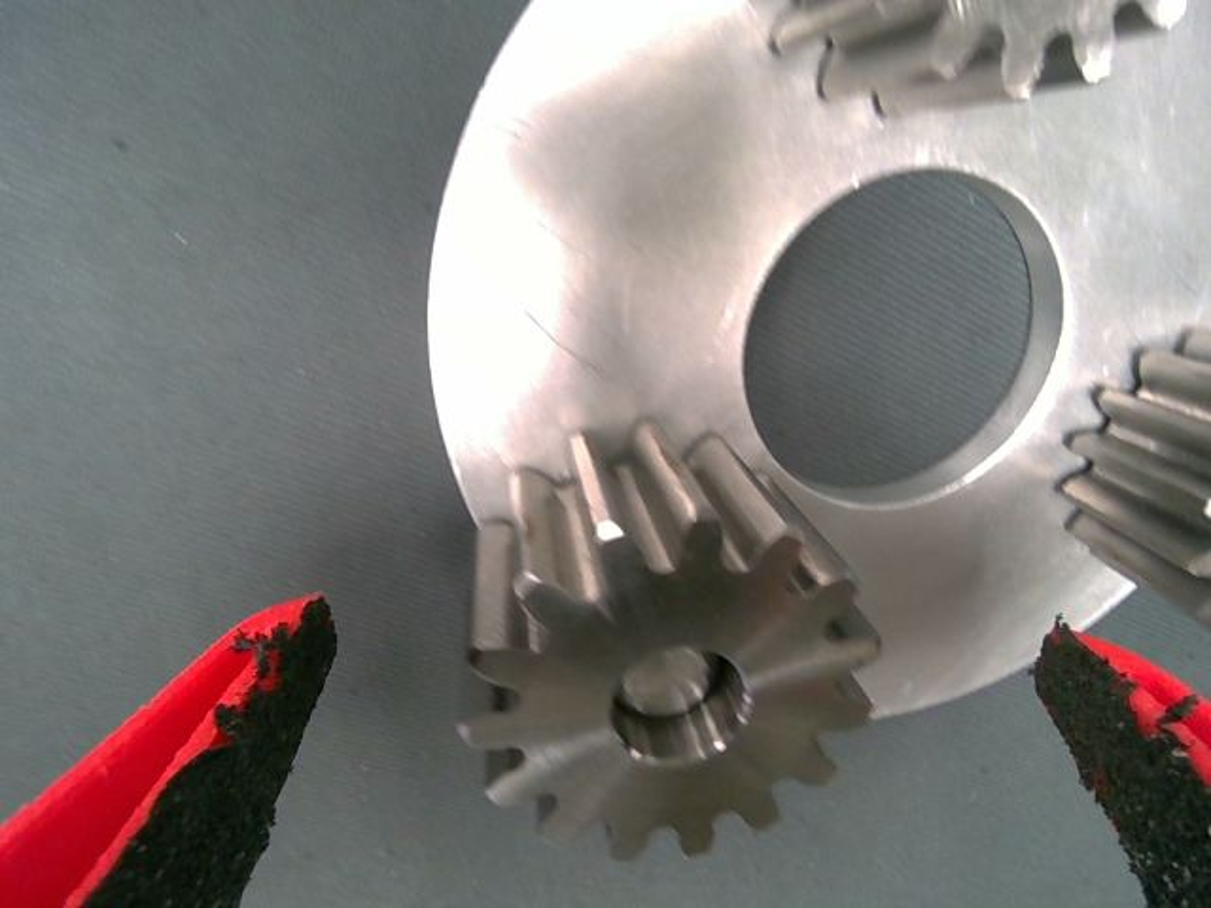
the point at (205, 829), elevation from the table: 0.052 metres
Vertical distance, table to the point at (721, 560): 0.040 metres
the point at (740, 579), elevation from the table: 0.040 metres
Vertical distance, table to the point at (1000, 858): 0.000 metres
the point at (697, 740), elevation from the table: 0.038 metres
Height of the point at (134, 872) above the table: 0.059 metres
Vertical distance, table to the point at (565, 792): 0.040 metres
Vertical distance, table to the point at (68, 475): 0.000 metres
